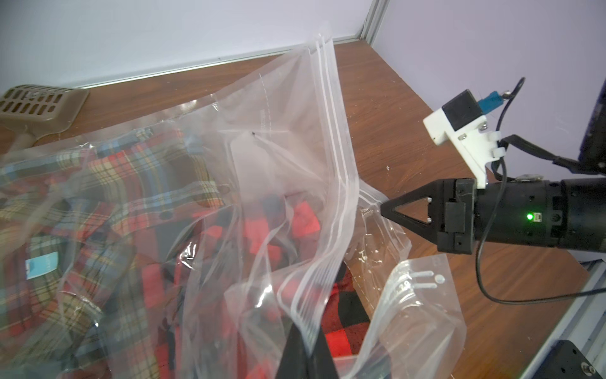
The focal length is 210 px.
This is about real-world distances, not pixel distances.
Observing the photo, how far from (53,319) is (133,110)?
0.305 m

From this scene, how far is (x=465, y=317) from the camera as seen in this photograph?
0.312 metres

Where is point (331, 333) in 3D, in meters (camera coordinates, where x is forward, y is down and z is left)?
(0.267, 0.158, -0.036)

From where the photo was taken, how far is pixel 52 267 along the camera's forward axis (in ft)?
0.766

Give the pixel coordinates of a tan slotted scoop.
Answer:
(39,108)

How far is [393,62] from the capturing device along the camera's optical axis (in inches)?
22.84

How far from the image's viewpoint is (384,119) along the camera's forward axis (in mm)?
469

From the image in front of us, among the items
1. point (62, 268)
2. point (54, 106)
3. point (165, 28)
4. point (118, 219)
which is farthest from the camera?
point (165, 28)

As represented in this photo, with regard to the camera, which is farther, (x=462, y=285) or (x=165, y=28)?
(x=165, y=28)

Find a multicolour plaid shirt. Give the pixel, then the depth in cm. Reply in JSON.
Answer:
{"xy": [108, 183], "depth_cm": 29.3}

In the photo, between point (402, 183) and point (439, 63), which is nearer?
point (402, 183)

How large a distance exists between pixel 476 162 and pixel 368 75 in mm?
414

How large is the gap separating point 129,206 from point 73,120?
0.633 ft

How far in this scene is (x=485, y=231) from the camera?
197mm

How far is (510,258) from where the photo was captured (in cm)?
37.2

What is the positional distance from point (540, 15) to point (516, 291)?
0.424 m

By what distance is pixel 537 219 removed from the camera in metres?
0.174

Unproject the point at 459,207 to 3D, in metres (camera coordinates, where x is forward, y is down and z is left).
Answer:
(0.196, 0.007, -0.145)

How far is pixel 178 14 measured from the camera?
1.222ft
